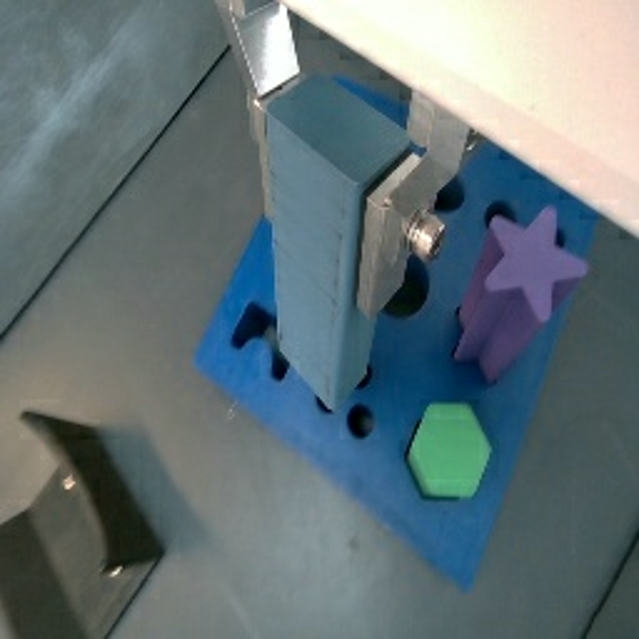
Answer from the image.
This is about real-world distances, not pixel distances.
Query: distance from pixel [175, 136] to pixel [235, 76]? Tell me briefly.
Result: Pixel [175, 136] and pixel [235, 76] are 3.3 inches apart.
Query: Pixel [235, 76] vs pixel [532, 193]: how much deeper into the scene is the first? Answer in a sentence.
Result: Compared with pixel [532, 193], pixel [235, 76] is farther from the lens by 6.0 inches.
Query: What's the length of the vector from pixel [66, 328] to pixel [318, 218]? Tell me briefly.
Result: The distance from pixel [66, 328] to pixel [318, 218] is 15.0 inches.
